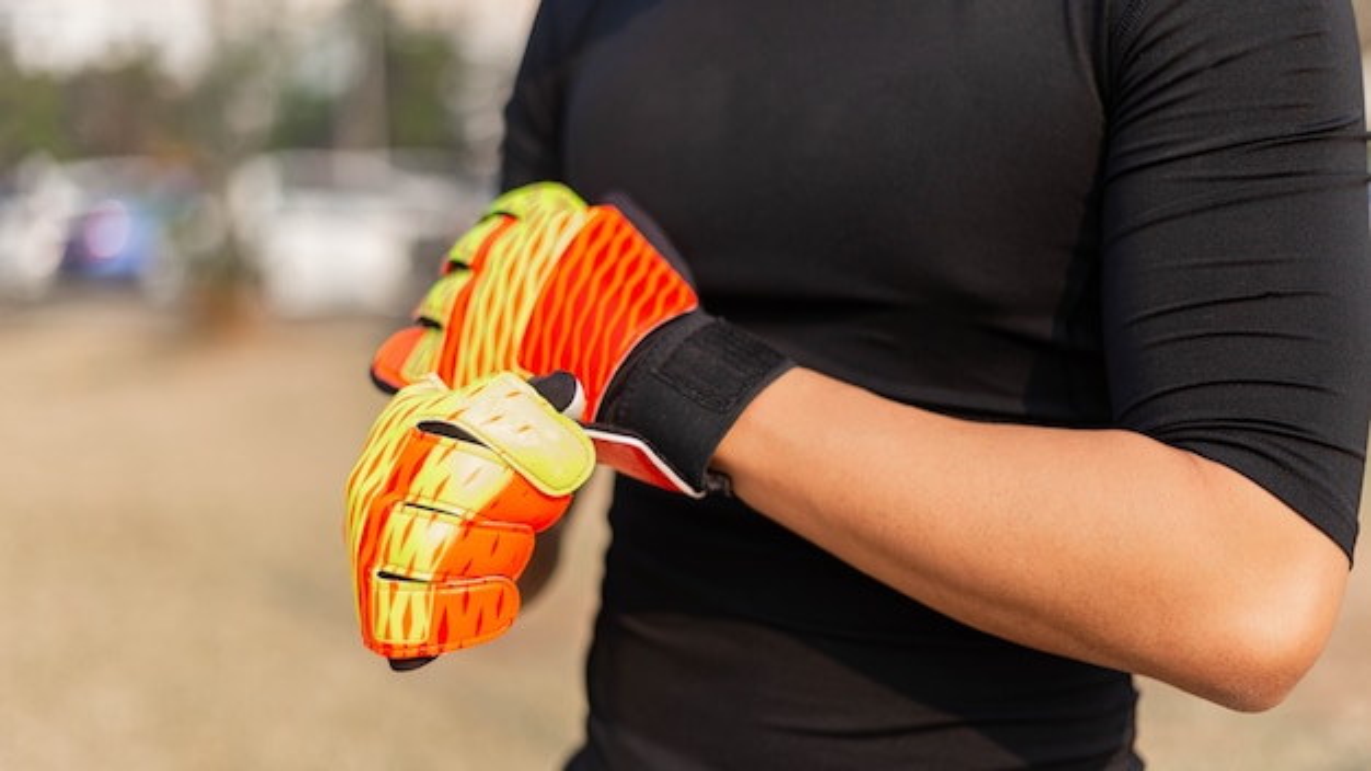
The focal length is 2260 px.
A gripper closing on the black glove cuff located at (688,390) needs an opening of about 0.08 m.
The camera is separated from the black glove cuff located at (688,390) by 0.98 m.
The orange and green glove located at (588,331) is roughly 0.10 m across.
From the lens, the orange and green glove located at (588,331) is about 1.02 m away.
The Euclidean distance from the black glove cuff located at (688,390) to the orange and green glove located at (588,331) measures 0.07 m.
